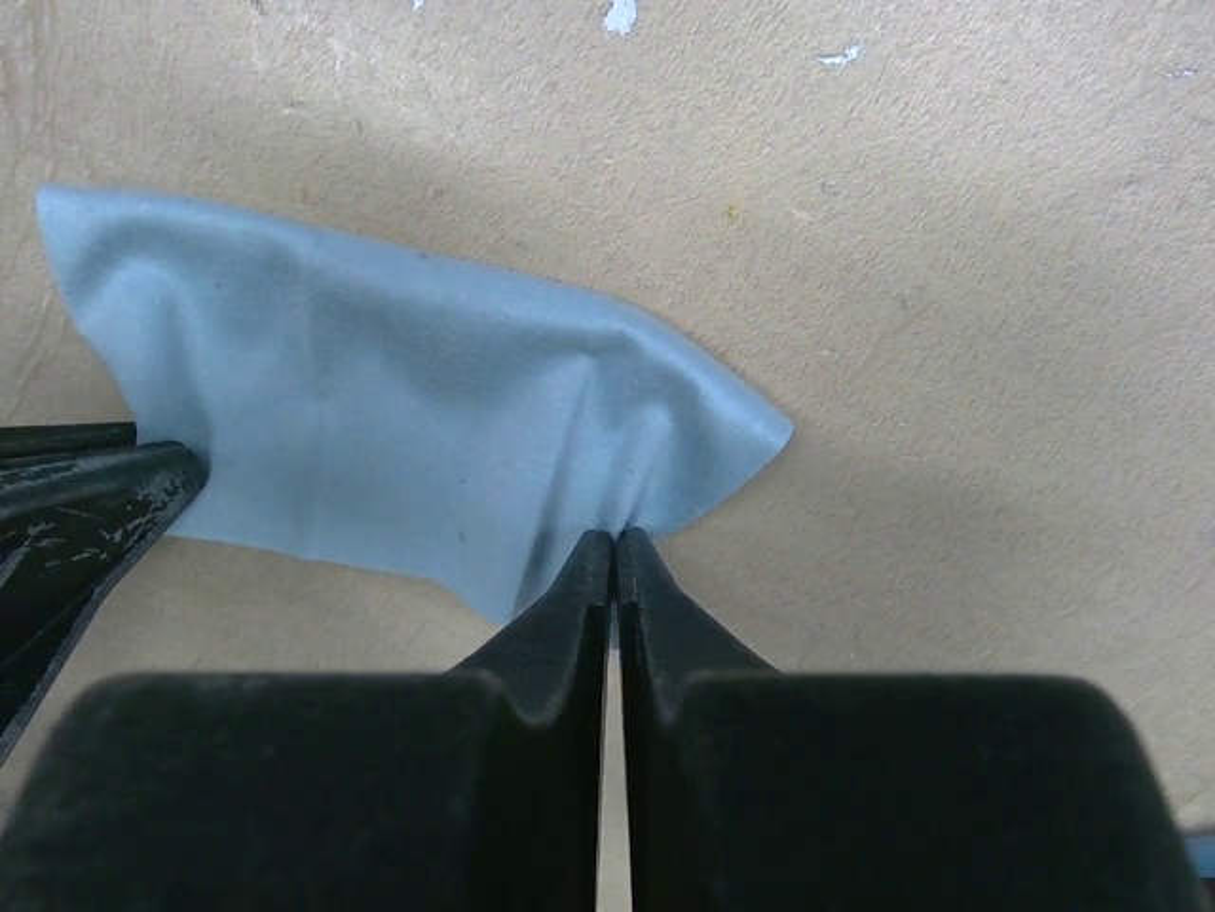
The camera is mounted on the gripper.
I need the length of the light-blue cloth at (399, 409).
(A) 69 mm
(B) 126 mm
B

